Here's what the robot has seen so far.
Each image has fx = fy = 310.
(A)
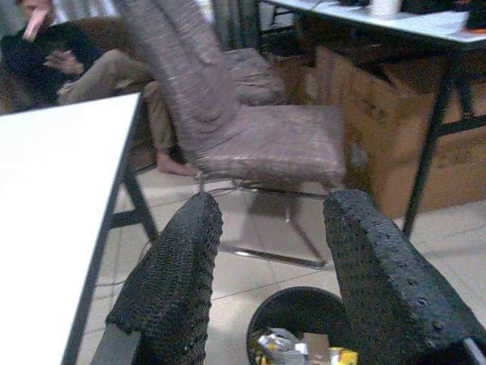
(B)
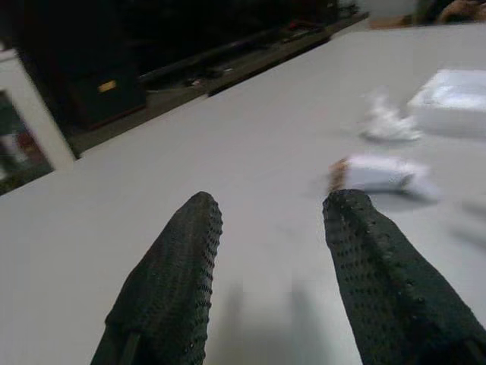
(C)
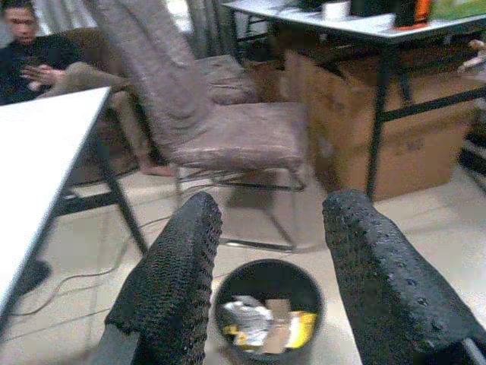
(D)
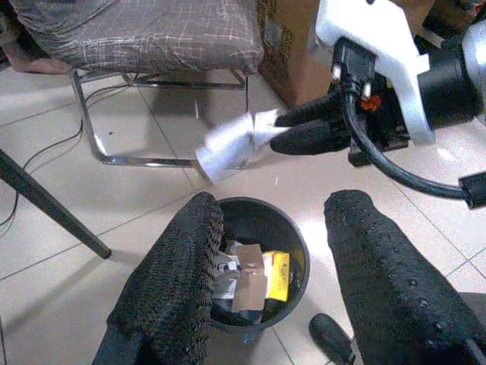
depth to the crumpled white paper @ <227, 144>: 22 cm
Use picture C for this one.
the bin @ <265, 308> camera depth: 79 cm
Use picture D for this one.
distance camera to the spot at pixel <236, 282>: 62 cm
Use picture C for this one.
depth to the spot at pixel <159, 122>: 96 cm
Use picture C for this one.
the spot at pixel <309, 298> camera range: 75 cm
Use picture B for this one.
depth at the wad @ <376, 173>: 28 cm
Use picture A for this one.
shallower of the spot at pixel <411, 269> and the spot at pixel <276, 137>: the spot at pixel <411, 269>
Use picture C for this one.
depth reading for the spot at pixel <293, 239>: 116 cm
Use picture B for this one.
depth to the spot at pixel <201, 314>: 7 cm
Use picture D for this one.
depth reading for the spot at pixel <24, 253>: 78 cm
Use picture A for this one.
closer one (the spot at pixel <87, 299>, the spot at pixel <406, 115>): the spot at pixel <87, 299>
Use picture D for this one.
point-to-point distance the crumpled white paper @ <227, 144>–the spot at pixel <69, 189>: 82 cm
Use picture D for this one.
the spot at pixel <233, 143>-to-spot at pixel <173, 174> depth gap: 69 cm
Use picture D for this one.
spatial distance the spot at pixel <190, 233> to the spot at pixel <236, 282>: 58 cm
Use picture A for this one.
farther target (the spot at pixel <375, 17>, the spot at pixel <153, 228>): the spot at pixel <375, 17>
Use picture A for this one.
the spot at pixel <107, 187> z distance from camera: 35 cm
